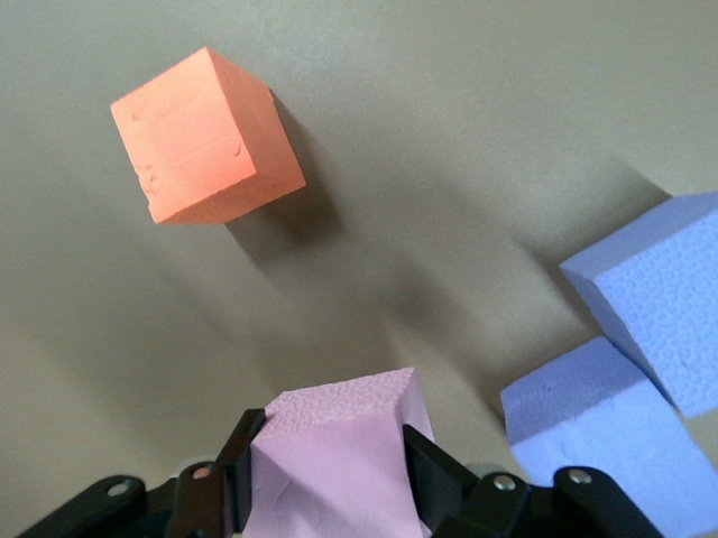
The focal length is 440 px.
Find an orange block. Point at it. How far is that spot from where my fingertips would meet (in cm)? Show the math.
Where the fingertips would meet: at (333, 428), depth ≈ 16.4 cm
Orange block: at (203, 135), depth ≈ 19.6 cm
Forward = object depth - fingertip depth = 19.6 - 16.4 = 3.2 cm
Right of the fingertips ≈ -6.1 cm
Down from the fingertips ≈ -12.1 cm
Straight-line distance = √(forward² + right² + down²) = √(3.2² + (-6.1)² + (-12.1)²) = 13.9 cm
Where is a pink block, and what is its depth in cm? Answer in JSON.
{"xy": [330, 476], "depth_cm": 12.6}
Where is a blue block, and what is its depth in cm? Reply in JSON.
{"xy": [587, 409], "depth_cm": 16.1}
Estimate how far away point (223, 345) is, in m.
0.27
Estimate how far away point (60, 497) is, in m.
0.32
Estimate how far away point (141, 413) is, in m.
0.29
